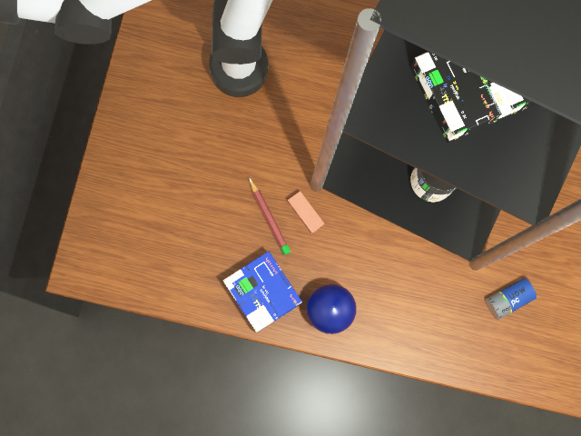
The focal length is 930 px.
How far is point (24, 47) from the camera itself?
1220mm

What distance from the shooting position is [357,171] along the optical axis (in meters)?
1.313

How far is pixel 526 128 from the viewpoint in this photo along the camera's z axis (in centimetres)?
101.4

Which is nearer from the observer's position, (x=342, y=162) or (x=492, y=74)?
(x=492, y=74)

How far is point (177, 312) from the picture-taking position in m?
1.276

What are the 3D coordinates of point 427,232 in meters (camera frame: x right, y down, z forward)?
(0.190, 0.021, 1.302)

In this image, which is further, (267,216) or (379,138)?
(267,216)

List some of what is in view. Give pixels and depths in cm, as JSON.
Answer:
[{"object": "block", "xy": [305, 213], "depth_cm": 129.3}, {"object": "pencil", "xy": [270, 219], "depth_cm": 129.2}, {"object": "box", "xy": [262, 292], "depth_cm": 125.8}, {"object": "ball", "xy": [331, 309], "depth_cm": 121.8}]

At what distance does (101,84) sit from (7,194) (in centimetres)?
44.7

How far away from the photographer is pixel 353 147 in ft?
4.327

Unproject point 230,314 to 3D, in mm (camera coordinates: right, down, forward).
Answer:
(-83, 132, 1278)

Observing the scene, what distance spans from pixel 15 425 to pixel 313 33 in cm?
108.6

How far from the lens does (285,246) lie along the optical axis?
50.62 inches

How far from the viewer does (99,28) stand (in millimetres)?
1037

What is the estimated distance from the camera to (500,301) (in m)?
1.263

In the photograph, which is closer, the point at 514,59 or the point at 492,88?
the point at 514,59

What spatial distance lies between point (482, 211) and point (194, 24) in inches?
19.24

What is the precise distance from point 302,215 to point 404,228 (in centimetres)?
14.3
